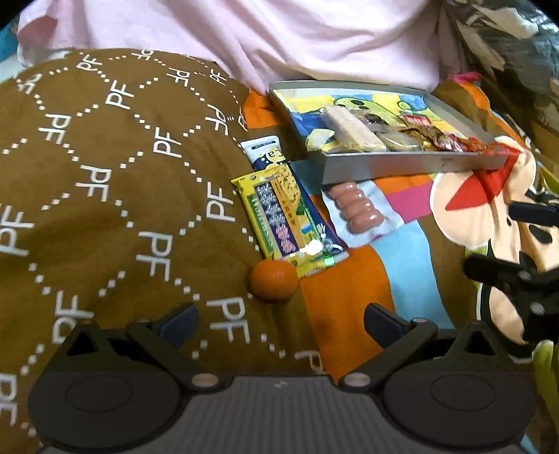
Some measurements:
* **estimated depth of the point at (228,47):** 30 centimetres
* **the point at (267,329) camera depth:** 17 centimetres
* **more remote of the point at (261,57) and the point at (109,354):** the point at (261,57)
